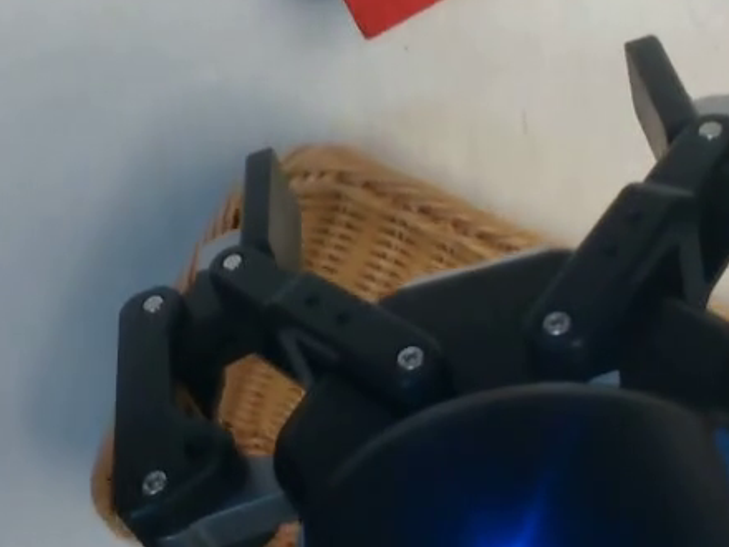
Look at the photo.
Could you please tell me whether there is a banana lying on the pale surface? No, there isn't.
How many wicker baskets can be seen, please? There is one wicker basket.
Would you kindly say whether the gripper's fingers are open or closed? The gripper's fingers are open.
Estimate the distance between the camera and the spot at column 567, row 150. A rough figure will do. Roughly 41 centimetres.
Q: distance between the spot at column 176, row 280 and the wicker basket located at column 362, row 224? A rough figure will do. Roughly 9 centimetres.
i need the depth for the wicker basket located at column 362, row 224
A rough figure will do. Roughly 41 centimetres.
